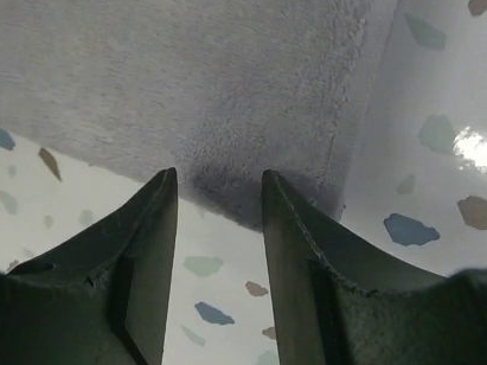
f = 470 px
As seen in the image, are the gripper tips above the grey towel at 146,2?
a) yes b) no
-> b) no
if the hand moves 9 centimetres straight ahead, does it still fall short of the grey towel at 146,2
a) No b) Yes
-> a) No
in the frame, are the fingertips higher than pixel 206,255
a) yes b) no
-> a) yes
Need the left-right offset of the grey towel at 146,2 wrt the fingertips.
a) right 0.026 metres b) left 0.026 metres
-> b) left 0.026 metres
